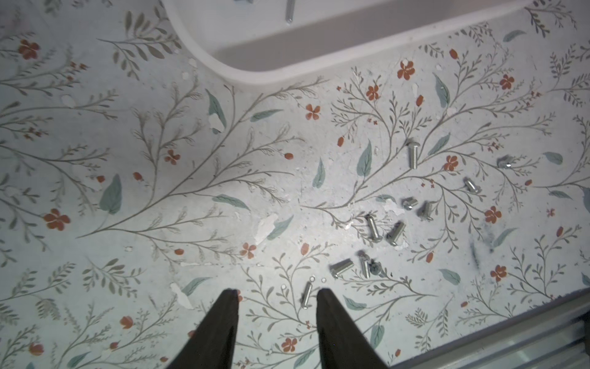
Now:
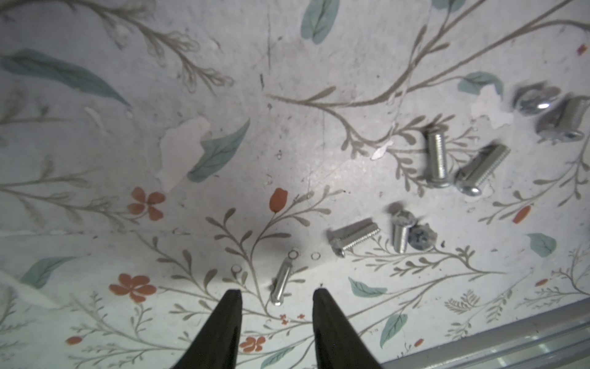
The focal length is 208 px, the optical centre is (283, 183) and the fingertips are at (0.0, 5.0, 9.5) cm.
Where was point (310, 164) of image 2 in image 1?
[318, 232]
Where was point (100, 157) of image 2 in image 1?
[234, 230]
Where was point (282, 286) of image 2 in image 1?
[306, 299]
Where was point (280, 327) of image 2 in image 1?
[305, 330]
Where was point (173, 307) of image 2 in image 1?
[248, 311]
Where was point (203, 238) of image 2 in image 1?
[269, 268]
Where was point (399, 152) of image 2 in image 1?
[357, 226]
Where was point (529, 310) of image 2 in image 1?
[466, 327]
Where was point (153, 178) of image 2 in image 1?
[253, 238]
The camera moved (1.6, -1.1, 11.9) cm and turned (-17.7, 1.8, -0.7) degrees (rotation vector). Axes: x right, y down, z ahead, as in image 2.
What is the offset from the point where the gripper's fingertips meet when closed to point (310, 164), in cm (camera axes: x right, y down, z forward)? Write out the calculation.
In image 1: (318, 232)
Lens distortion: small
Without the rotation = (318, 232) rotated by (17.7, -1.8, 0.7) degrees = (310, 167)
Parallax in y = 167 - 164 = 3 px, too small to triangulate
Depth ≈ 8.6 cm
Right of the camera = (x - centre x) * depth / focal length = (310 - 283) * 8.6 / 208 = 1.1 cm
Down from the camera = (y - centre y) * depth / focal length = (164 - 183) * 8.6 / 208 = -0.8 cm
Offset = (right, down, depth) - fingertips = (1.1, -0.8, 8.6) - (0.0, 5.0, 9.5) = (1.1, -5.8, -0.9) cm
Between the fingers? no
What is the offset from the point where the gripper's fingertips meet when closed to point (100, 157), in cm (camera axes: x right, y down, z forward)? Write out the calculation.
In image 1: (234, 230)
Lens distortion: small
Without the rotation = (234, 230) rotated by (17.7, -1.8, 0.7) degrees = (228, 164)
Parallax in x = 228 - 100 = 128 px
Pixels from centre = 228 - 283 = -55 px
Depth = (focal length * move right - pixels from centre * move ahead) / parallax = (208 * 1.6 - (-55) * 11.9) / 128 = (332.8 - (-654.5)) / 128 = 987.3 / 128 = 7.7 cm
Right of the camera = (x - centre x) * depth / focal length = (100 - 283) * 7.7 / 208 = -6.8 cm
Down from the camera = (y - centre y) * depth / focal length = (157 - 183) * 7.7 / 208 = -1.0 cm
Offset = (right, down, depth) - fingertips = (-6.8, -1.0, 7.7) - (0.0, 5.0, 9.5) = (-6.8, -6.0, -1.8) cm
Between the fingers? no
